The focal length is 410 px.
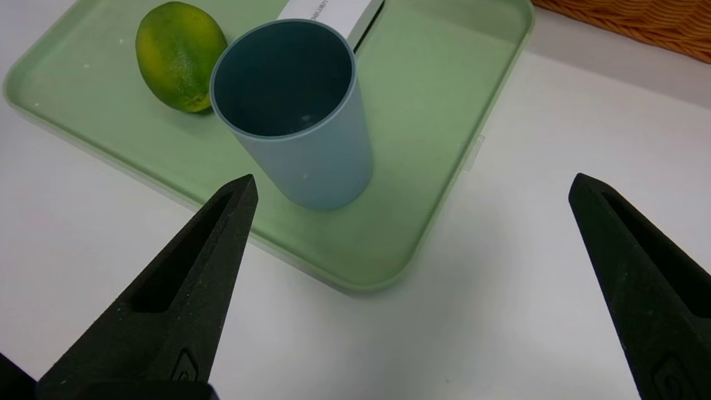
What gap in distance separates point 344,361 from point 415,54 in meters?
0.234

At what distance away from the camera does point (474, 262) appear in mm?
257

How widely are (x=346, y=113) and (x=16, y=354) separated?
10.79 inches

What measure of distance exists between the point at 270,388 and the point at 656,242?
0.225 meters

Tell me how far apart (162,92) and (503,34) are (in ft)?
0.848

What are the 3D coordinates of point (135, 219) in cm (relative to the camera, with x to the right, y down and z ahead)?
(-16.0, 1.5, 30.6)

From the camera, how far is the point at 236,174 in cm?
30.6

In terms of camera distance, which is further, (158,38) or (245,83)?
(158,38)

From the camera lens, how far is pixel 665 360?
71 mm

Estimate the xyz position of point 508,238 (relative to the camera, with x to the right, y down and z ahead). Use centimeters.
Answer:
(9.9, 2.5, 26.0)

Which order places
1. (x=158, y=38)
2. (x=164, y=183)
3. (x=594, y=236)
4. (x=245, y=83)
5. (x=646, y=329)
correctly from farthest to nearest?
(x=164, y=183) → (x=158, y=38) → (x=245, y=83) → (x=594, y=236) → (x=646, y=329)

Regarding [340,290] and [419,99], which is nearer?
[340,290]

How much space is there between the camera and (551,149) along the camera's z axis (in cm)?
27.9

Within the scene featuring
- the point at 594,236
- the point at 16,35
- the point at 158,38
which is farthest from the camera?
the point at 16,35

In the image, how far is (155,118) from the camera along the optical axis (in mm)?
337

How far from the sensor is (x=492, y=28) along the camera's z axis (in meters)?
0.324

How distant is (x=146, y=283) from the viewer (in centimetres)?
8.0

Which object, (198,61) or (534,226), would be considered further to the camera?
(198,61)

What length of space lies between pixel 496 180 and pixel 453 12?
15.3 centimetres

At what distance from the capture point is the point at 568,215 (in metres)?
0.260

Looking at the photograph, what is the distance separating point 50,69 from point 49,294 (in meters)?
0.207

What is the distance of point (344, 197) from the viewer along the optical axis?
10.60 inches

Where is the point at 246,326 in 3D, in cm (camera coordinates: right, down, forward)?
(-6.9, 8.0, 26.3)
